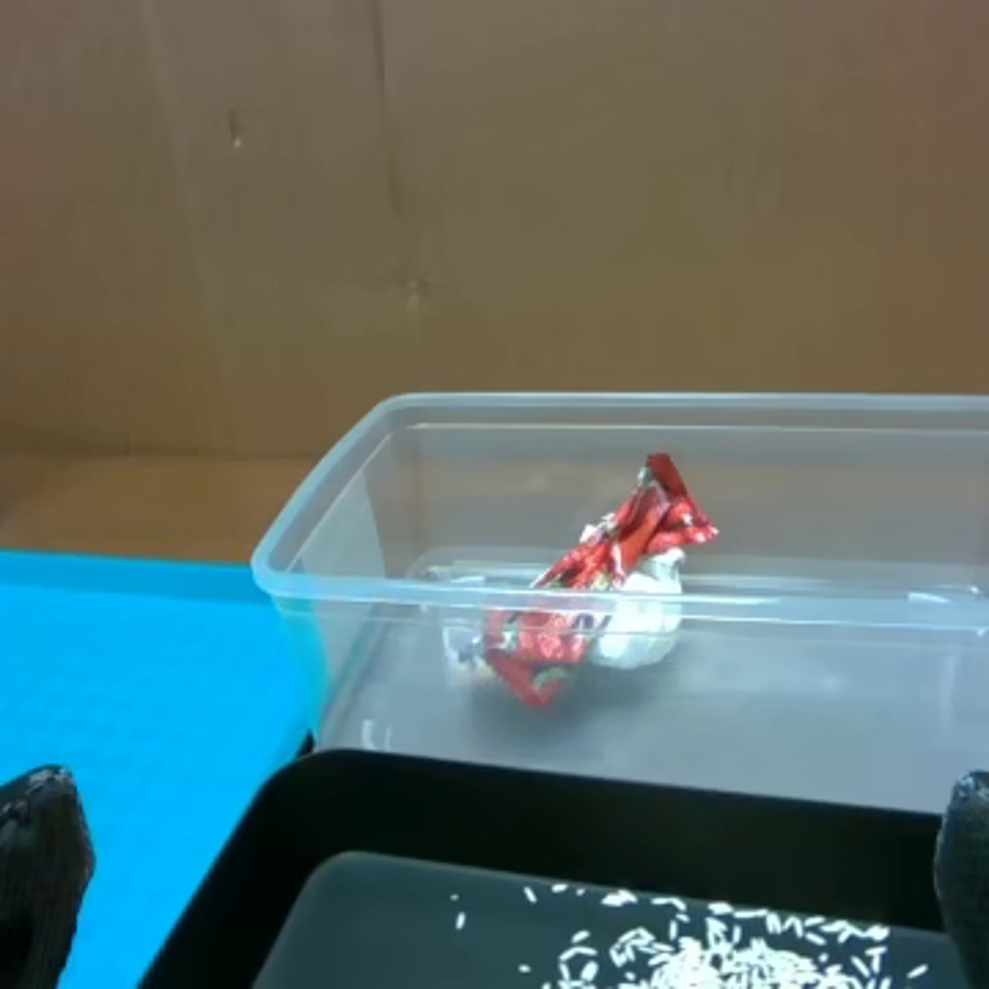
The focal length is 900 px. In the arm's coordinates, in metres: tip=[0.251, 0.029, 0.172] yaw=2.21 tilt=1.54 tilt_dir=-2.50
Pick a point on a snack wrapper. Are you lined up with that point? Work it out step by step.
Snack wrapper: pixel (537, 644)
Where the gripper would land if it went straight down: below the image
Offset right in the image ≈ 0.003 m
Offset up in the image ≈ 0.172 m
Image right, in the arm's axes = (cos(yaw), sin(yaw)) = (cos(2.21), sin(2.21)) = (-0.597, 0.803)
Image up, in the arm's axes = (-sin(yaw), cos(yaw)) = (-0.803, -0.597)
Move = offset right × image right + offset up × image up = 0.003 × (-0.597, 0.803) + 0.172 × (-0.803, -0.597) = (-0.140, -0.100) m
Goal = tip + move = (0.251, 0.029) + (-0.140, -0.100) = (0.111, -0.071) m
Distance to move = √((-0.140)² + (-0.100)²) = 0.172 m
Lined up (within 0.02 m)? 0.172 ≥ 0.02, so no
